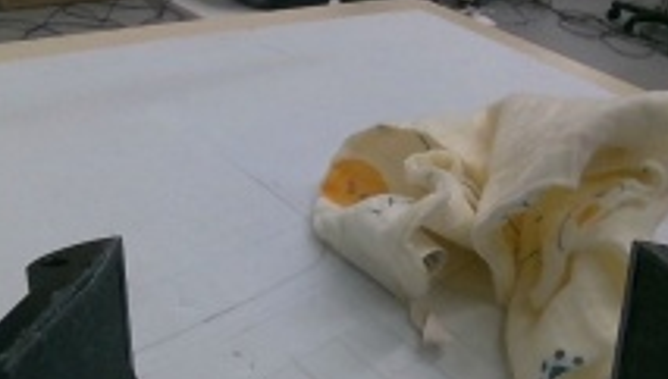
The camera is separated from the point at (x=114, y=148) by 32 centimeters.
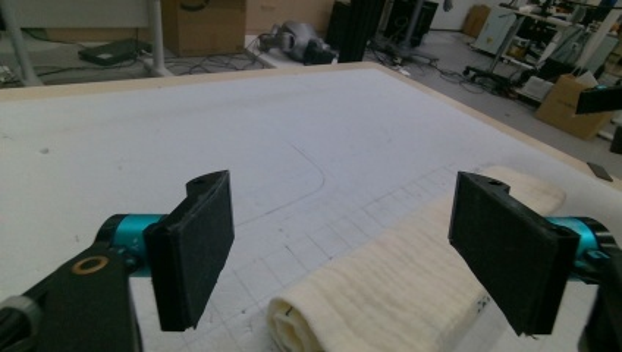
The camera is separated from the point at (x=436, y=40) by 430 centimeters.
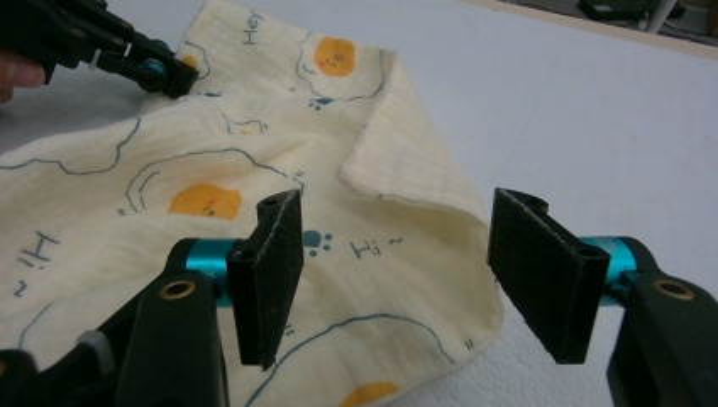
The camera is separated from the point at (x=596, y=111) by 24 centimeters.
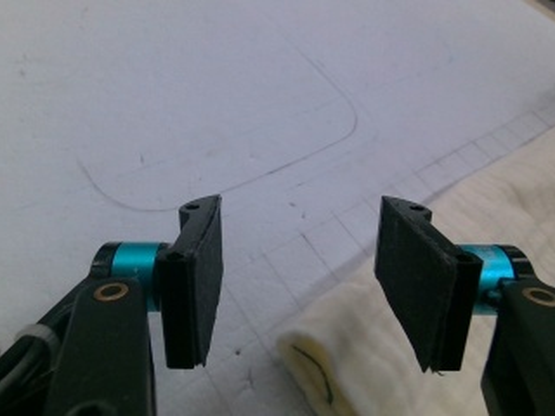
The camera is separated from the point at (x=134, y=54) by 19 centimeters.
